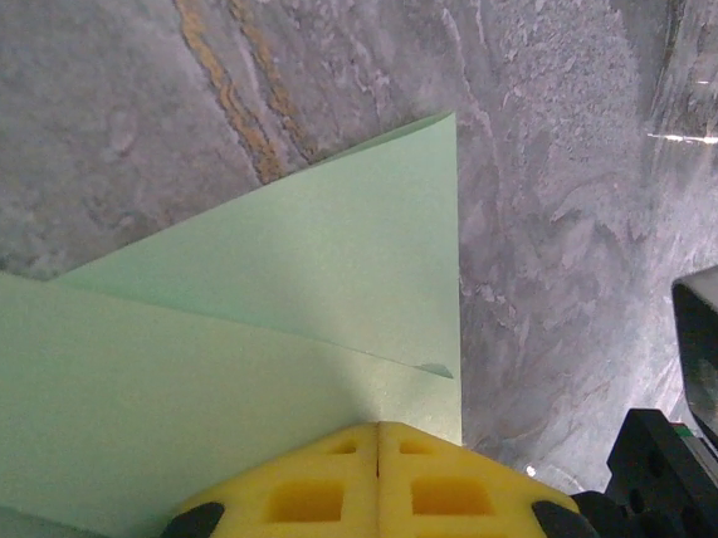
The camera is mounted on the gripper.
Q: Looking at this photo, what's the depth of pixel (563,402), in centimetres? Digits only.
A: 19.5
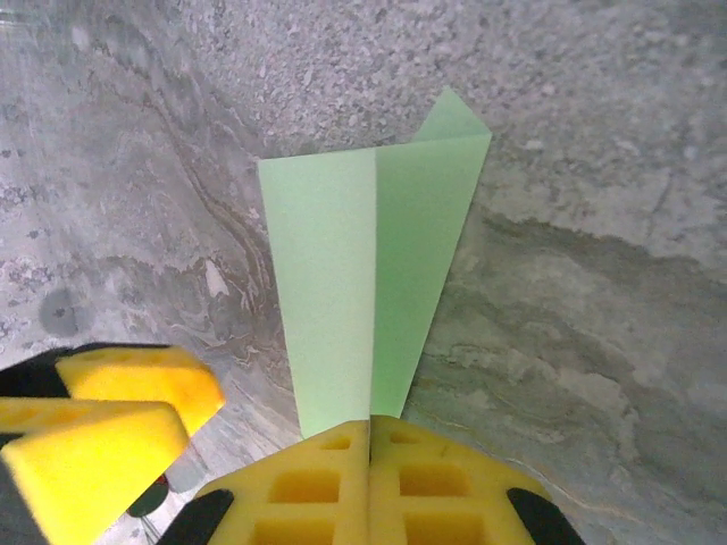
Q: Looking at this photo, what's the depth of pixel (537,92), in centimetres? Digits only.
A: 7.6
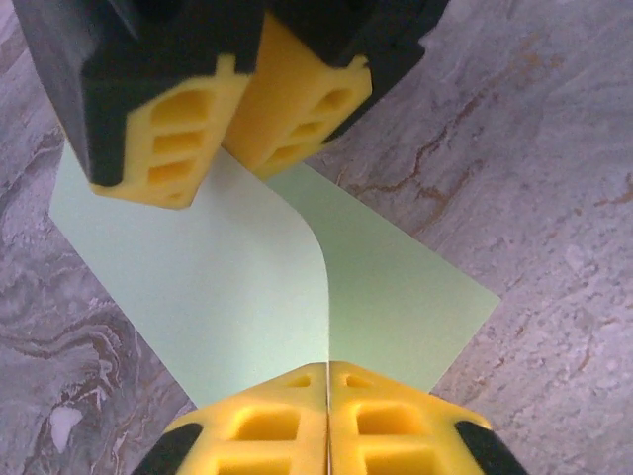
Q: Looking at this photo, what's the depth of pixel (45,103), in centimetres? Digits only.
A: 23.0
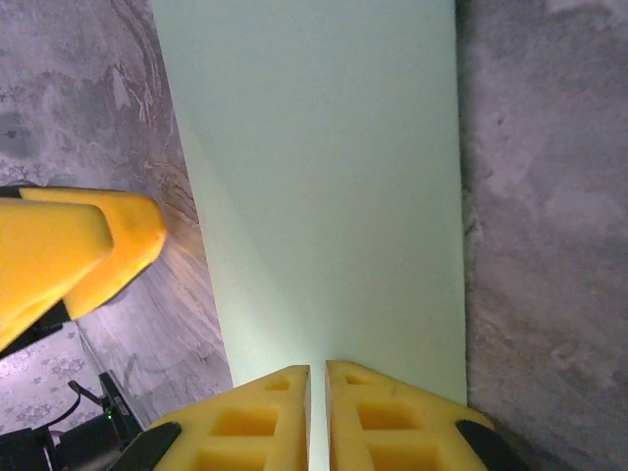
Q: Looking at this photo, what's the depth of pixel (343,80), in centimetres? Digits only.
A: 7.0
